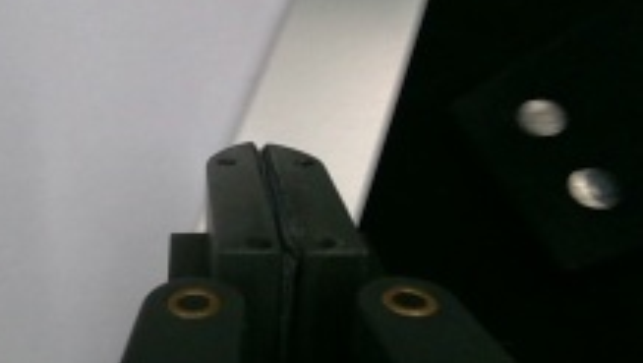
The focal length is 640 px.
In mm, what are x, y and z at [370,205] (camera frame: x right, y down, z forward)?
(9, 5, 134)

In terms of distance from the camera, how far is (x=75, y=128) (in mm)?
136

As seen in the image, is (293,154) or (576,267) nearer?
(293,154)

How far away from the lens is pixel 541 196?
128 mm

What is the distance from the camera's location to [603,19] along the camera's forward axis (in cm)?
14.4

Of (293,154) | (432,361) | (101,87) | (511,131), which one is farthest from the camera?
(101,87)

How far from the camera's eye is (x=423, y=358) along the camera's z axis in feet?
0.21

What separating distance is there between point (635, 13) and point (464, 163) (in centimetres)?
4.8

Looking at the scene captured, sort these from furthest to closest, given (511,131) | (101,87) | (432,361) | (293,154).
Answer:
1. (101,87)
2. (511,131)
3. (293,154)
4. (432,361)

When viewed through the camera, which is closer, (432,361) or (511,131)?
(432,361)

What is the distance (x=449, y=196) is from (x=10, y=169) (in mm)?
93

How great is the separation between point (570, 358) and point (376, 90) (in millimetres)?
63

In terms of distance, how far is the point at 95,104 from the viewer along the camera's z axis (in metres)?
0.14

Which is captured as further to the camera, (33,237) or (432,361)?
(33,237)

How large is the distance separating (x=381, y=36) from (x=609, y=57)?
45mm

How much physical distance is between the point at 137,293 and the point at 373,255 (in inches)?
2.34

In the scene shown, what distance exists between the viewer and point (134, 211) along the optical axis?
0.428 ft

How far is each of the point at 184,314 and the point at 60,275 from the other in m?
0.07

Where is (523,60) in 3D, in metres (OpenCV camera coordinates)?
(0.041, -0.025, 0.140)

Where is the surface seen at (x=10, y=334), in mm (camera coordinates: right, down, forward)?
(-61, 31, 119)

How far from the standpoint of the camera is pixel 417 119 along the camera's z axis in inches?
5.60

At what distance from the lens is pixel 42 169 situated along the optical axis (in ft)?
0.43

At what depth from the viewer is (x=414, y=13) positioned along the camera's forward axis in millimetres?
152
